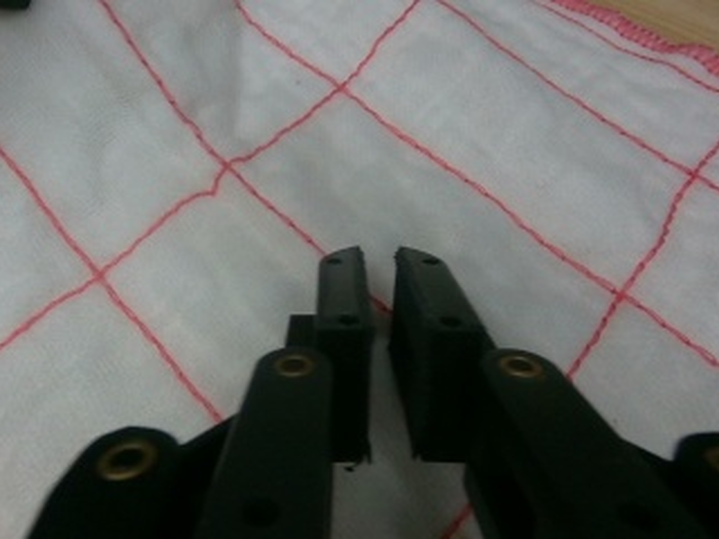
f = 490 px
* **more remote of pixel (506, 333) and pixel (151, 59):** pixel (151, 59)
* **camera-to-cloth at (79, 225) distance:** 12.4 cm
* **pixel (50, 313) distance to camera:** 11.3 cm
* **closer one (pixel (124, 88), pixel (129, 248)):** pixel (129, 248)
